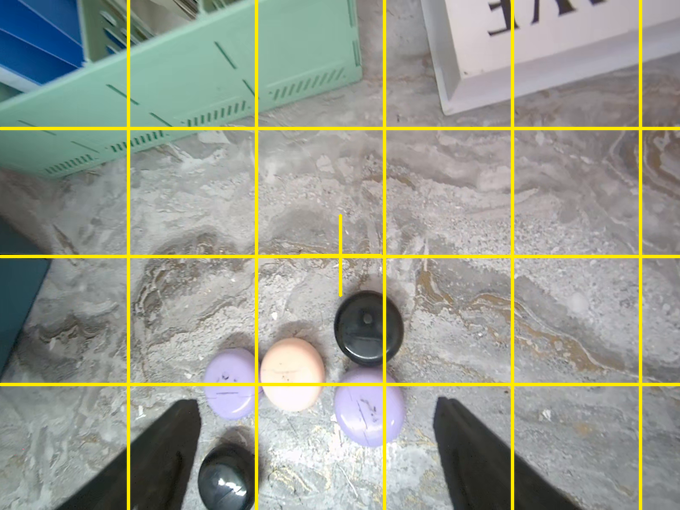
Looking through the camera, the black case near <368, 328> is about 0.20 m away.
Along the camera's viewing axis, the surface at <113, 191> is 0.26 m out.
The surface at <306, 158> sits 0.23 m from the camera.
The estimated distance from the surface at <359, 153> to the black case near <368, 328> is 0.12 m.
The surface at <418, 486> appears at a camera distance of 0.21 m.
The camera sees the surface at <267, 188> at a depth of 0.24 m.
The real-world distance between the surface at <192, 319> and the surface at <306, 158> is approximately 0.16 m.
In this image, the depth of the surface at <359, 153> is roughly 0.22 m.
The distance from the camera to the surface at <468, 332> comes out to 0.21 m.
